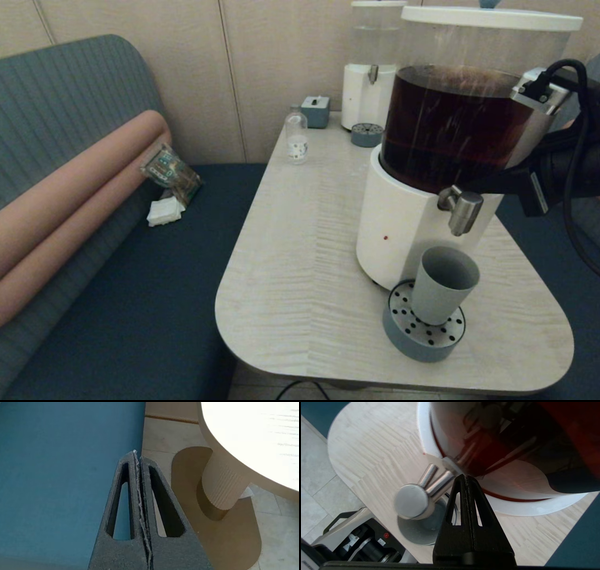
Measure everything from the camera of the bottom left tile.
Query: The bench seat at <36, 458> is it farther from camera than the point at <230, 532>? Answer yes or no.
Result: no
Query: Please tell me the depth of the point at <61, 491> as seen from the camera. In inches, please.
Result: around 26.7 inches
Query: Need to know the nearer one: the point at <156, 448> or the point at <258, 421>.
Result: the point at <258, 421>
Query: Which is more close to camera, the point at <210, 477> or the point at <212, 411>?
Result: the point at <212, 411>
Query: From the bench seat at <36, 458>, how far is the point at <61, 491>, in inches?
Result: around 6.2 inches
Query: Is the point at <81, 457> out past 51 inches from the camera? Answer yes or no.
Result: no
